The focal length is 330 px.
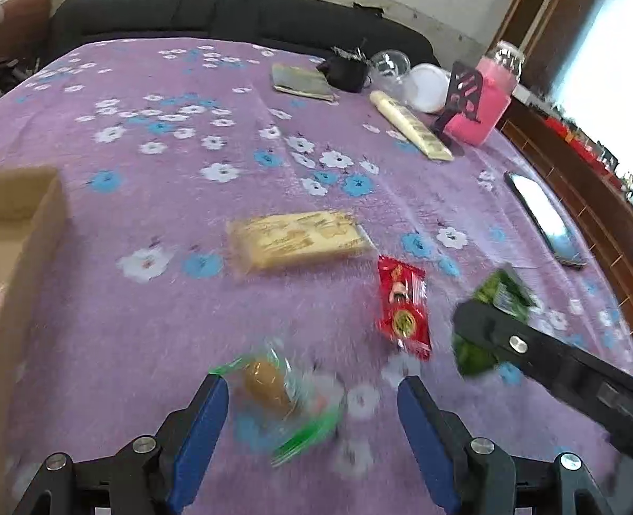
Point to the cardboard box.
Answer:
(28, 227)

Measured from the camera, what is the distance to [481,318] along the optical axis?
0.439 ft

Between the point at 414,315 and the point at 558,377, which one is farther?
the point at 414,315

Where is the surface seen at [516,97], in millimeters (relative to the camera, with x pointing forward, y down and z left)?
(1029, -680, -808)

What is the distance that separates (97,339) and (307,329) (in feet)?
0.34

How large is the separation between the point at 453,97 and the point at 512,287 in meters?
0.34

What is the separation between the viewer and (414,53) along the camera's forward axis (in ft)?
4.08

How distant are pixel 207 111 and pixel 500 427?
0.35 meters

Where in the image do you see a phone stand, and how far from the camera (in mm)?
(463, 100), 376 mm

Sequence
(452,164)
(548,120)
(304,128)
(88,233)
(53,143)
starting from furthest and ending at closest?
1. (548,120)
2. (452,164)
3. (304,128)
4. (53,143)
5. (88,233)

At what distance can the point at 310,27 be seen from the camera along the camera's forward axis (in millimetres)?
1114

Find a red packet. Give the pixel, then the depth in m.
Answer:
(402, 309), 0.163 m

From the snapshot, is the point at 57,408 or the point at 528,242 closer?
the point at 57,408

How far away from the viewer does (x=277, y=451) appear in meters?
0.11

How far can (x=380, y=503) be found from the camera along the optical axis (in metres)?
0.11

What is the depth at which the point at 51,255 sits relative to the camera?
0.13 metres

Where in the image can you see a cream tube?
(410, 124)

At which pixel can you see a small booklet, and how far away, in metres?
[302,82], 0.399 metres

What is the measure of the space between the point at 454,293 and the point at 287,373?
0.13m

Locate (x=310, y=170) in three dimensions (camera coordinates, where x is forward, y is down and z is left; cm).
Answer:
(25.2, -6.9, 0.4)

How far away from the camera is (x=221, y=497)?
94mm

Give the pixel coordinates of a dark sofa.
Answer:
(233, 21)

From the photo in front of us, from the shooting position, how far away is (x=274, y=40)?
1111 millimetres
